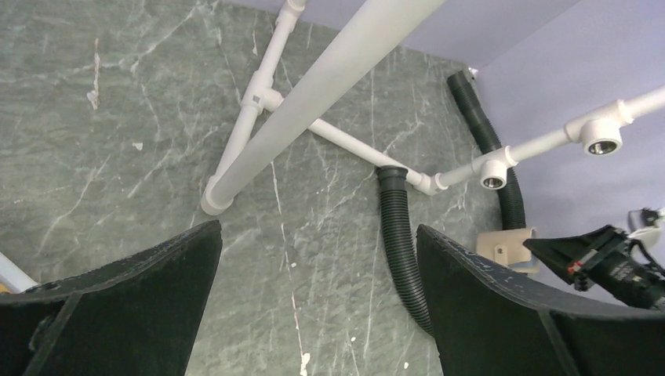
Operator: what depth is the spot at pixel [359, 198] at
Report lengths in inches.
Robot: Approximately 22.9 inches
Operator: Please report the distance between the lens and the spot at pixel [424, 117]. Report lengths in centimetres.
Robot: Approximately 74.0 centimetres
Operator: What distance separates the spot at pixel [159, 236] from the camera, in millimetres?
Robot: Approximately 411 millimetres
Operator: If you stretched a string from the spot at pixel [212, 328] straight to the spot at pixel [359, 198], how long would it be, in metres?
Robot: Approximately 0.302 metres
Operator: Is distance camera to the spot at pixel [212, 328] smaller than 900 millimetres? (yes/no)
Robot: Yes
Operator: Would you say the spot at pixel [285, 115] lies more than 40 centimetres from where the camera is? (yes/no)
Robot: No
